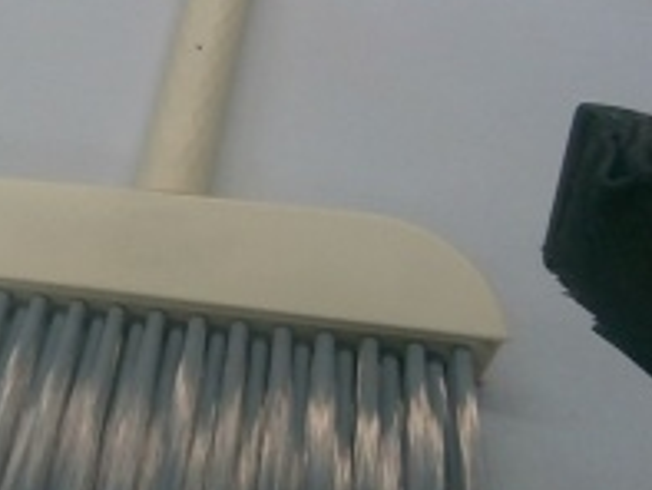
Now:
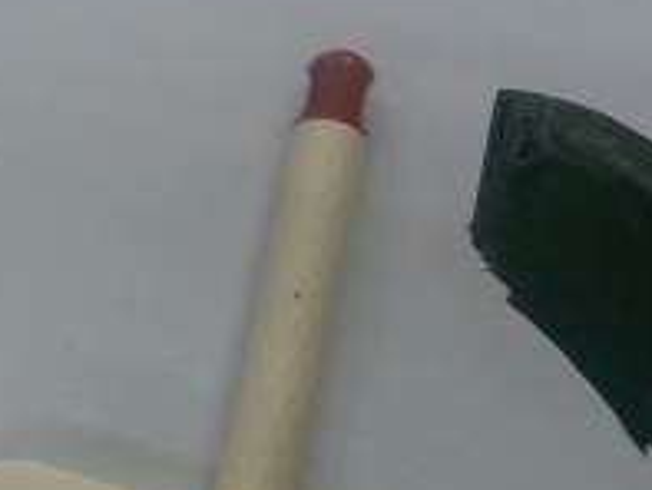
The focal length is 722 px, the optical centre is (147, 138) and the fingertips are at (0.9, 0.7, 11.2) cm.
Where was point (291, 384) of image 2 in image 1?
[197, 105]
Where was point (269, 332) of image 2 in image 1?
[175, 73]
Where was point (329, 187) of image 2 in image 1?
out of view
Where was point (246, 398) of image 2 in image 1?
[159, 121]
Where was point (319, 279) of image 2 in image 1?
[218, 38]
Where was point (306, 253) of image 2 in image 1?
[204, 21]
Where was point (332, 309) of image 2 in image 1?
[233, 63]
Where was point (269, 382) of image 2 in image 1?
[177, 102]
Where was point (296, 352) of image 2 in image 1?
[199, 82]
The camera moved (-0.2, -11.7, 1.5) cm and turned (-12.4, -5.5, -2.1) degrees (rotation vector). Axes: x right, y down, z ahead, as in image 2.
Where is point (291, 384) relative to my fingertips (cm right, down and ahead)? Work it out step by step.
Same point in image 1: (197, 105)
Lens distortion: small
Without the rotation = (197, 105) rotated by (12.4, 5.5, 2.1) degrees = (275, -54)
Parallax in y = -54 - 384 = -438 px
Pixels from centre = -54 - 138 = -192 px
Depth = (focal length * move down - pixels from centre * move ahead) / parallax = (722 * (-11.7) - (-192) * 1.5) / (-438) = (-8447.4 - (-288)) / (-438) = -8159.4 / (-438) = 18.6 cm
Right of the camera = (x - centre x) * depth / focal length = (291 - 147) * 18.6 / 722 = 3.7 cm
Down from the camera = (y - centre y) * depth / focal length = (384 - 138) * 18.6 / 722 = 6.3 cm
From the fingertips = (right, down, depth) - fingertips = (3.7, 6.3, 18.6) - (0.9, 0.7, 11.2) = (2.8, 5.6, 7.4) cm
If I closed now, would that point be between the fingertips? no
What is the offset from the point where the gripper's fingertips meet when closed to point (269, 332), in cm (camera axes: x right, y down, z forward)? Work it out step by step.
Same point in image 1: (175, 73)
Lens distortion: small
Without the rotation = (175, 73) rotated by (12.4, 5.5, 2.1) degrees = (253, -89)
Parallax in y = -89 - 332 = -421 px
Pixels from centre = -89 - 138 = -227 px
Depth = (focal length * move down - pixels from centre * move ahead) / parallax = (722 * (-11.7) - (-227) * 1.5) / (-421) = (-8447.4 - (-340.5)) / (-421) = -8106.9 / (-421) = 19.3 cm
Right of the camera = (x - centre x) * depth / focal length = (269 - 147) * 19.3 / 722 = 3.3 cm
Down from the camera = (y - centre y) * depth / focal length = (332 - 138) * 19.3 / 722 = 5.2 cm
From the fingertips = (right, down, depth) - fingertips = (3.3, 5.2, 19.3) - (0.9, 0.7, 11.2) = (2.4, 4.5, 8.1) cm
If I closed now, would that point be between the fingertips? no
